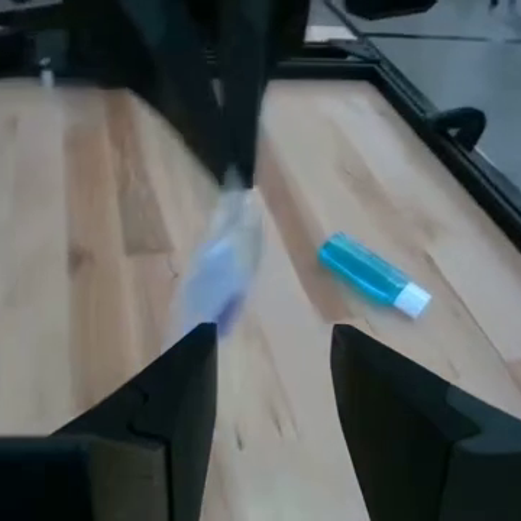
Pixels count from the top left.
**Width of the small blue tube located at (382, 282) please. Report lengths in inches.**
1.2 inches

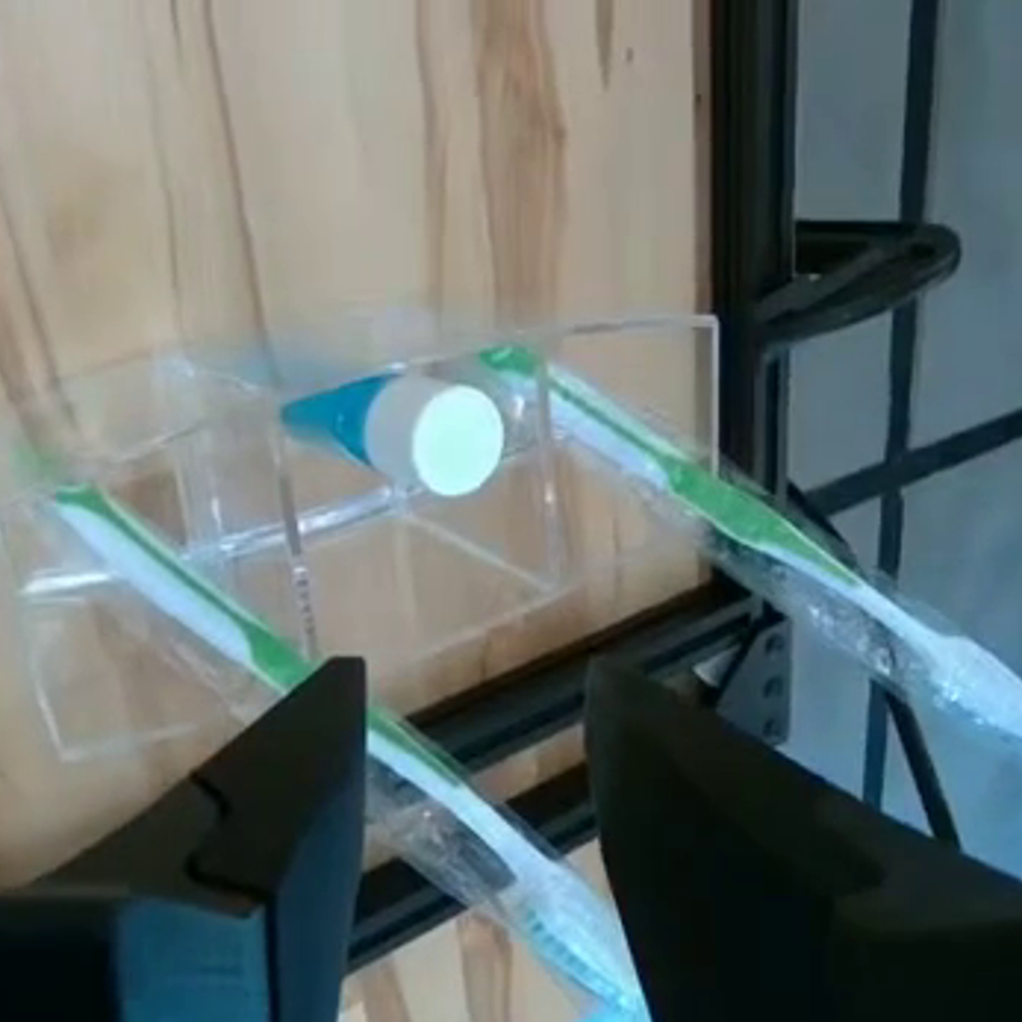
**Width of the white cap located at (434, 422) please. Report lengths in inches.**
0.8 inches

